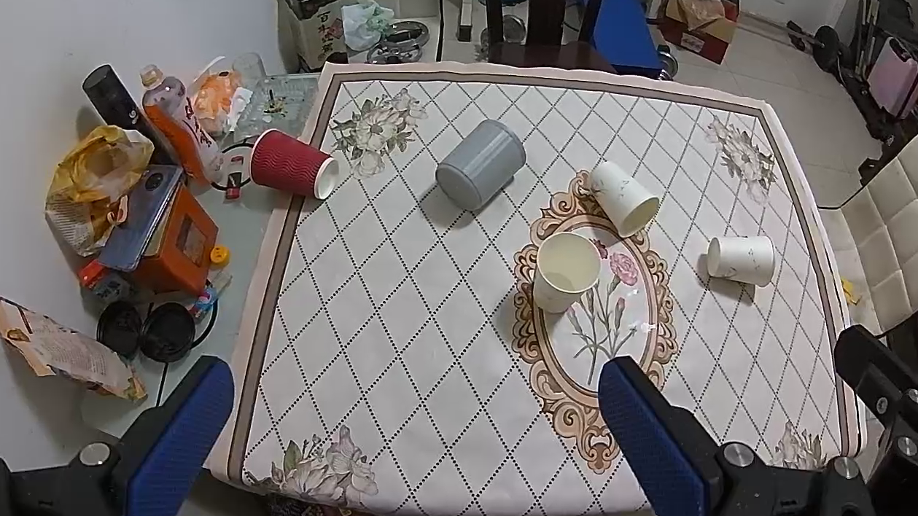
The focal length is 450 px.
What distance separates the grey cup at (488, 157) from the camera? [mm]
564 mm.
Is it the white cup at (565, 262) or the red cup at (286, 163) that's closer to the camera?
The white cup.
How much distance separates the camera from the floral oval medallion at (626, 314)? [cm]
50.8 cm.
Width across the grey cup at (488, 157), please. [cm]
8.0 cm.
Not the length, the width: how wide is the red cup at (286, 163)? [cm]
7.0 cm.
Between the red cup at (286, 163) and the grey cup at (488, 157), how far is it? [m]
0.274 m.
